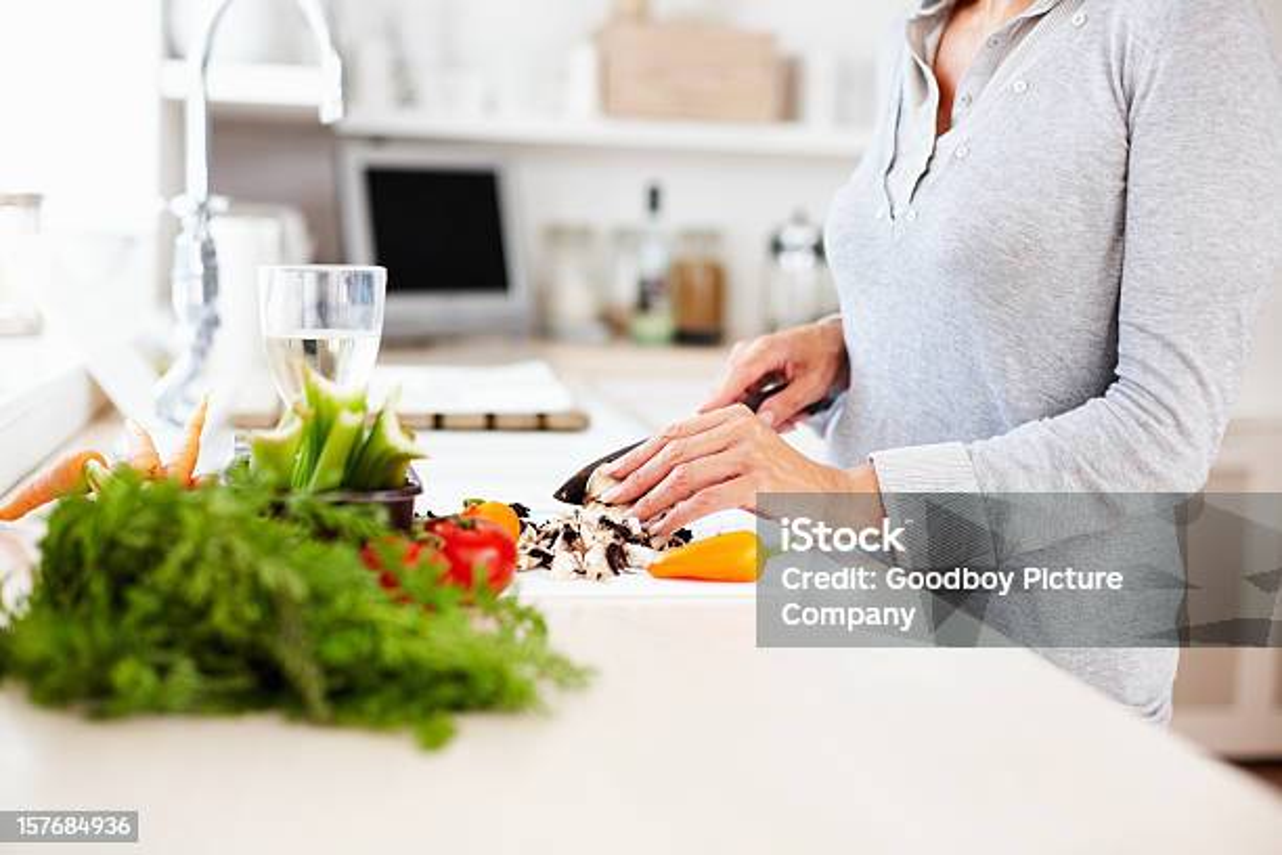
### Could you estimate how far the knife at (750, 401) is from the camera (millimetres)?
around 1918 millimetres

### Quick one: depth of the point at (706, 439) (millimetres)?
around 1583 millimetres

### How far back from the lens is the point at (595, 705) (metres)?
around 1.240 metres

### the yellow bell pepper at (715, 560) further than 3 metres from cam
no

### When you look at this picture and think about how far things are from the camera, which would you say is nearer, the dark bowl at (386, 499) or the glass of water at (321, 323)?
the dark bowl

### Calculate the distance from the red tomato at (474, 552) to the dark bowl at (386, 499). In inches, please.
around 2.5 inches

